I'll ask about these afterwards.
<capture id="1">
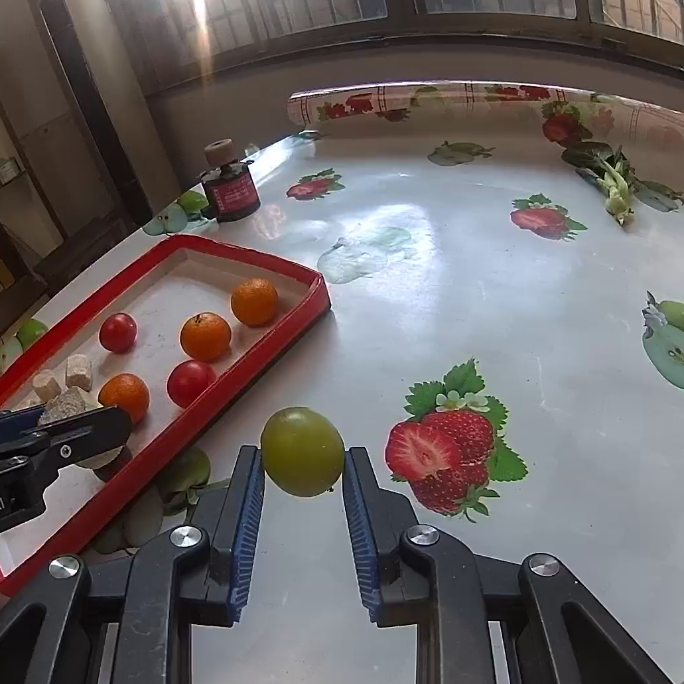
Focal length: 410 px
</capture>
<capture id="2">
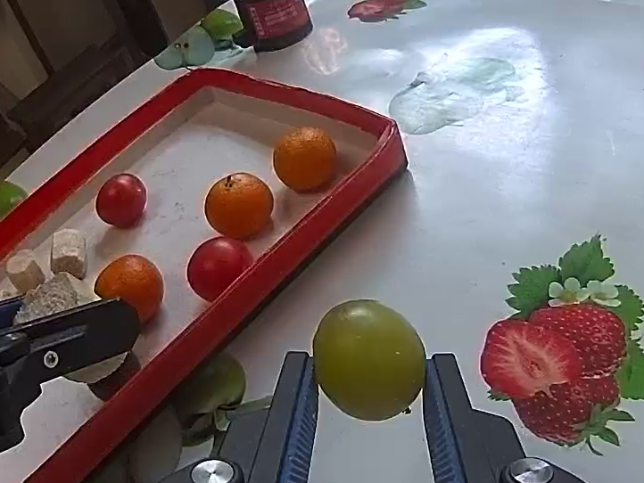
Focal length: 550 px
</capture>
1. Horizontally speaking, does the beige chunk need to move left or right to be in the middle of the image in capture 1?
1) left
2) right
2
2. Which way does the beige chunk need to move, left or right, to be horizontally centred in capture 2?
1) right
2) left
1
